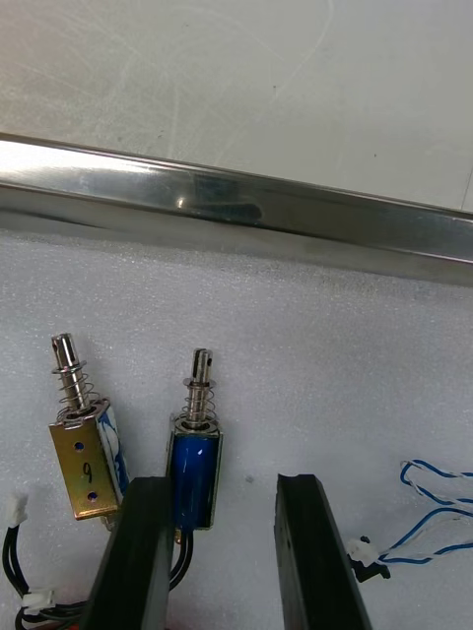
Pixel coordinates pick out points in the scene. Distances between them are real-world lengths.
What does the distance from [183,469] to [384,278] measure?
8.5cm

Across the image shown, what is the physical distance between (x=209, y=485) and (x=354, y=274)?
78 millimetres

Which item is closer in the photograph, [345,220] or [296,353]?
[345,220]

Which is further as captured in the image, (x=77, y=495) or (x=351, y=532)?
(x=351, y=532)

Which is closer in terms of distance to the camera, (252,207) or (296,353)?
(252,207)

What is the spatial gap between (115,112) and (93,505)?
4.49 inches

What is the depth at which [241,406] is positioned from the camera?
0.125m

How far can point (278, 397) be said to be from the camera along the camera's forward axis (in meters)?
0.126

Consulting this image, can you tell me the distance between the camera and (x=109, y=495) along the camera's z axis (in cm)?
10.9

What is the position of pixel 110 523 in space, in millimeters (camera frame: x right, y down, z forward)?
(-34, 65, 114)

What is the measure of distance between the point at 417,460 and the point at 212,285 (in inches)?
3.60

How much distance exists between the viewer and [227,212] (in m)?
0.088

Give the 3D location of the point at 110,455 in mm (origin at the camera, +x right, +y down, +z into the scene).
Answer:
(-33, 43, 110)

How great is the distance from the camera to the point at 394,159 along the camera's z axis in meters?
0.120

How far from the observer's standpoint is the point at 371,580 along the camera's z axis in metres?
0.135

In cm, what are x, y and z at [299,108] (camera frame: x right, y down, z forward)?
(2.2, -6.0, 11.7)

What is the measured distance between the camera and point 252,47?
11.4 cm

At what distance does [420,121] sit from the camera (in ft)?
0.392

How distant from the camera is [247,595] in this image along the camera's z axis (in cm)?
13.3

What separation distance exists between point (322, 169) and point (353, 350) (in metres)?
0.058

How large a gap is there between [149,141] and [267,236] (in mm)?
51
